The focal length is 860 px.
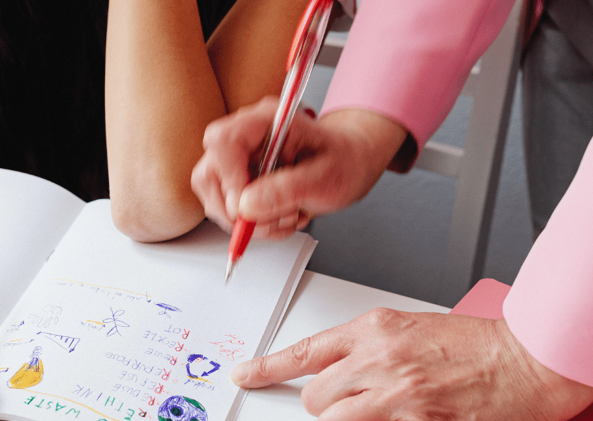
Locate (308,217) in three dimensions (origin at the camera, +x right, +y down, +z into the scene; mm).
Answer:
(9, 6, 680)

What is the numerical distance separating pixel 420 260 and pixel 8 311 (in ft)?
4.05

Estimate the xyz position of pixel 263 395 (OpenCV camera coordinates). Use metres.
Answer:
(-0.02, 0.12, 0.56)

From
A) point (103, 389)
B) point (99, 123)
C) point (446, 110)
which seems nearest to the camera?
point (103, 389)

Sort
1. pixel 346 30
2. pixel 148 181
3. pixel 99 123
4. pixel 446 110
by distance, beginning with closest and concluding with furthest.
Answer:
pixel 148 181, pixel 446 110, pixel 99 123, pixel 346 30

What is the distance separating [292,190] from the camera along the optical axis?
0.62m

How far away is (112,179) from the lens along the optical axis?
0.69 meters

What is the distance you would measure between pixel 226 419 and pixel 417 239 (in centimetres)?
127

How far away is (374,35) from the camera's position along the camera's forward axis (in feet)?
2.44

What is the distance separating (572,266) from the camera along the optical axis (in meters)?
0.53

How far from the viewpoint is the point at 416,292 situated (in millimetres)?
1723

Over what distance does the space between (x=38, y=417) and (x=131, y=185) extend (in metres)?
0.22

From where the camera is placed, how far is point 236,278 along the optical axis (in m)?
0.64

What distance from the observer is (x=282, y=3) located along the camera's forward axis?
805 millimetres

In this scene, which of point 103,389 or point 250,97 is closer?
point 103,389

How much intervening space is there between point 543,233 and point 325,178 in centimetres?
17

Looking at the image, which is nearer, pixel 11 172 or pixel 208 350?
pixel 208 350

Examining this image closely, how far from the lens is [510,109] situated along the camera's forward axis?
111 centimetres

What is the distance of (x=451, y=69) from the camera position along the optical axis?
757 mm

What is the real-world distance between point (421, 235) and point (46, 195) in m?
1.16

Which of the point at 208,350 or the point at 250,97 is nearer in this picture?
the point at 208,350

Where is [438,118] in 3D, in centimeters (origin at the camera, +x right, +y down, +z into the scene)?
(12, -8, 77)

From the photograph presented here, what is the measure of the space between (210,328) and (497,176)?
2.30 ft
